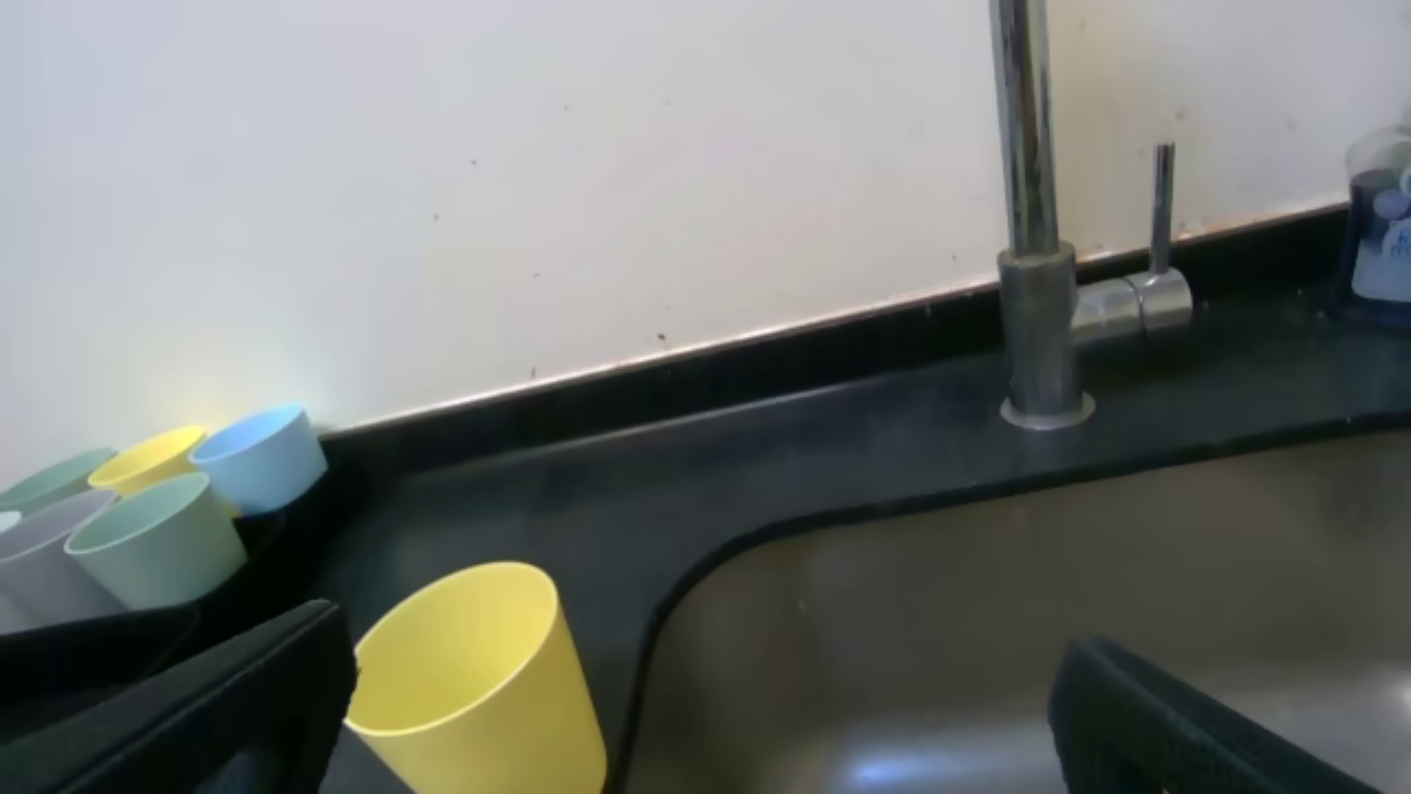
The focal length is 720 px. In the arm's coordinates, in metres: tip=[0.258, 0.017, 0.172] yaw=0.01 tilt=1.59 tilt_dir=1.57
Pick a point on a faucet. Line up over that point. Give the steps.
Faucet: at (1061, 318)
Spot straight below the gripper: below the picture
Error right in the picture ≈ 0.158 m
Error up in the picture ≈ 0.288 m
Picture right, in the arm's axes = (cos(yaw), sin(yaw)) = (cos(0.01), sin(0.01)) = (1.000, 0.010)
Picture up, in the arm's axes = (-sin(yaw), cos(yaw)) = (-0.010, 1.000)
Move = error right × picture right + error up × picture up = 0.158 × (1.000, 0.010) + 0.288 × (-0.010, 1.000) = (0.155, 0.290) m
Target = tip + move = (0.258, 0.017) + (0.155, 0.290) = (0.413, 0.307) m
Length of the move = √(0.155² + 0.290²) = 0.329 m
Lined up already (within 0.02 m)? 0.329 ≥ 0.02, so no
